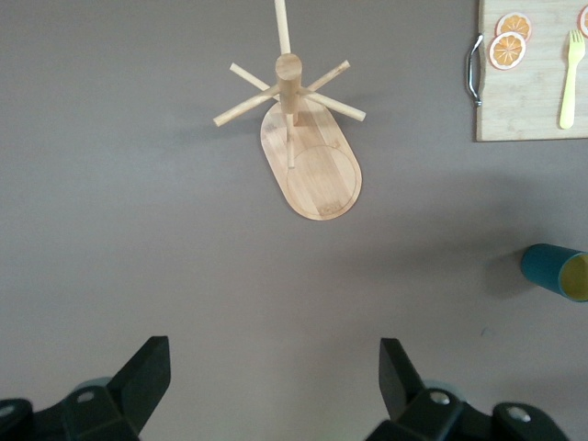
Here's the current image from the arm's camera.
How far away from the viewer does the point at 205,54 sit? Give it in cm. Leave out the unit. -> 59.3
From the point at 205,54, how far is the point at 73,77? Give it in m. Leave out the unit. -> 0.224
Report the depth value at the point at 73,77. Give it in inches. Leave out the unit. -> 23.3
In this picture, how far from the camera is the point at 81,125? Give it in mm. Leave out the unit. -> 602
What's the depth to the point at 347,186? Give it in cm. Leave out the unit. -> 61.8
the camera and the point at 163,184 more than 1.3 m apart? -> No
